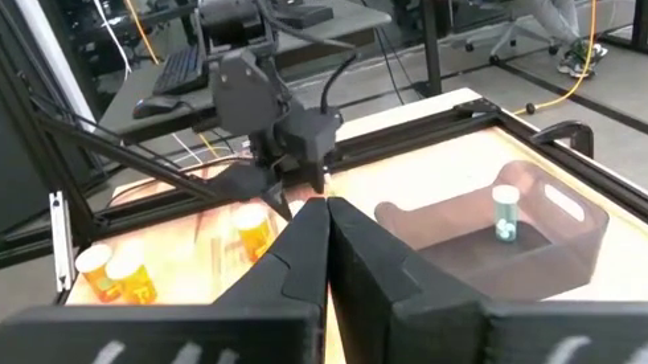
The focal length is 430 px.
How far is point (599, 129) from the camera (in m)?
2.02
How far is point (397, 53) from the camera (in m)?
3.55
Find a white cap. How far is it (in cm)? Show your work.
Position in the image: (94, 257)
Edges: (76, 266), (110, 249)
Span in the image = √((110 − 76)² + (266 − 249)²) = 38 px
Actual span ≈ 4.7 cm
Distance from the camera = focal length × actual span / span in the image = 430 × 4.7 / 38 = 53.2 cm
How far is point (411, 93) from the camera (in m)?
2.86
